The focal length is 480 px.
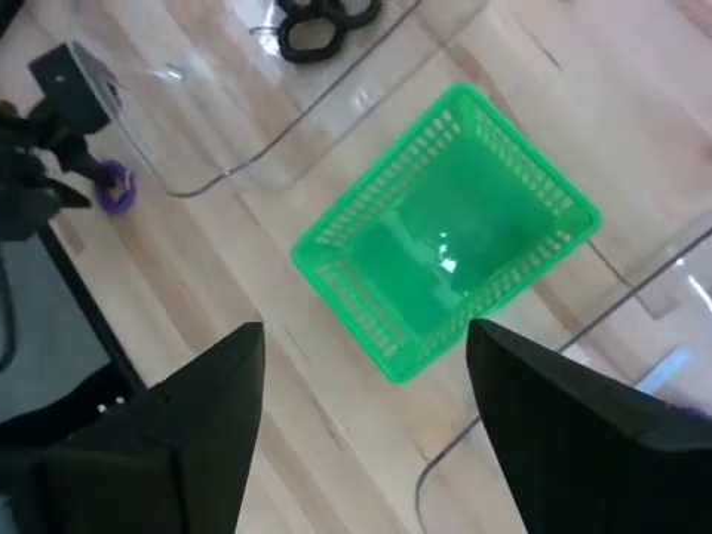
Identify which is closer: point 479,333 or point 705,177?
point 479,333

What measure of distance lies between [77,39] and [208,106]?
0.169m

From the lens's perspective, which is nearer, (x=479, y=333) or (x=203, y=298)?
(x=479, y=333)

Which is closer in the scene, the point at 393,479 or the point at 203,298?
the point at 393,479

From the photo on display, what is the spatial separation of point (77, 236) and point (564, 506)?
19.20 inches

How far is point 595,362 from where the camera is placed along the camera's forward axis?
1.029 feet

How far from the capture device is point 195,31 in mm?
398

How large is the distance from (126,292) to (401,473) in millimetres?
287

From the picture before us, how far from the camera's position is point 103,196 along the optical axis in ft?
1.428

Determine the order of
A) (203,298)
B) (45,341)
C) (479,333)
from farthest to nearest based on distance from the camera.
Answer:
(45,341), (203,298), (479,333)

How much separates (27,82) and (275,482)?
456 mm

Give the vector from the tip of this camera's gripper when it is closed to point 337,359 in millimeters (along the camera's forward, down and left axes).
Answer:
(261, 52, 19)

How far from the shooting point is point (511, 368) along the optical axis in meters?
0.089

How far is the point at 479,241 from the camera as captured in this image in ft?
1.088

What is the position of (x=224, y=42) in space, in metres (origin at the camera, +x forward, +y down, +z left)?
(0.389, -0.184, 0.108)

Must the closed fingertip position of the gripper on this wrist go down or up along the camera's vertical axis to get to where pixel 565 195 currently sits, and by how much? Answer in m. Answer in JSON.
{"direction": "up", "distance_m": 0.057}

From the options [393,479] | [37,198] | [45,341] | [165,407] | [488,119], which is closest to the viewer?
[165,407]

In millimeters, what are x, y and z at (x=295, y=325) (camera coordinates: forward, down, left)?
(381, 46, 48)

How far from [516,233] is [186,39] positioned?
1.026ft

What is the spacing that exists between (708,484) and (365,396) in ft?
1.062

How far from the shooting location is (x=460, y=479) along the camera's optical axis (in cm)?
34.4

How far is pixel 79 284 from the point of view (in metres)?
0.455

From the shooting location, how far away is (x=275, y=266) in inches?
15.12

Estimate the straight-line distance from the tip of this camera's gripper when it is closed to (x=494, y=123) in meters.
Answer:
0.210

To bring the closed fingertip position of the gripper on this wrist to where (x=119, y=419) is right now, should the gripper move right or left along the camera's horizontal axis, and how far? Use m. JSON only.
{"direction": "left", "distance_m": 0.036}

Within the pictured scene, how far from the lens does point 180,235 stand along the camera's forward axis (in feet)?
1.354

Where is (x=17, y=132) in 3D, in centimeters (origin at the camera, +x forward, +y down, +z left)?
(32.7, -9.5, 24.0)
